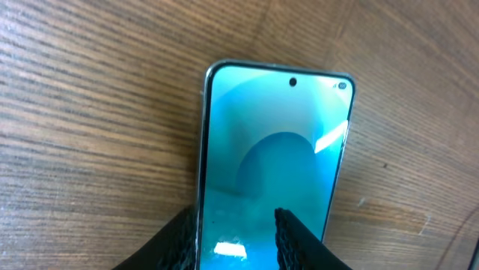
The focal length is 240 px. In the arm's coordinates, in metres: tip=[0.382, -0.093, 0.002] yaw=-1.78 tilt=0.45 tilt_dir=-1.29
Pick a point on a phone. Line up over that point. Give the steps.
Phone: pixel (275, 124)
Where the gripper would land: (231, 213)
Offset right in the image ≈ 0.019 m
Offset up in the image ≈ 0.037 m
Image right, in the arm's axes = (cos(yaw), sin(yaw)) = (cos(-1.78), sin(-1.78)) = (-0.208, -0.978)
Image up, in the arm's axes = (-sin(yaw), cos(yaw)) = (0.978, -0.208)
Move = offset right * image right + offset up * image up = 0.019 * (-0.208, -0.978) + 0.037 * (0.978, -0.208) = (0.032, -0.026) m
Target = tip + move = (0.382, -0.093) + (0.032, -0.026) = (0.414, -0.119) m
Length of the move = sqrt(0.032^2 + (-0.026)^2) = 0.041 m
Lined up before the move (within 0.02 m)? 0.041 >= 0.02, so no
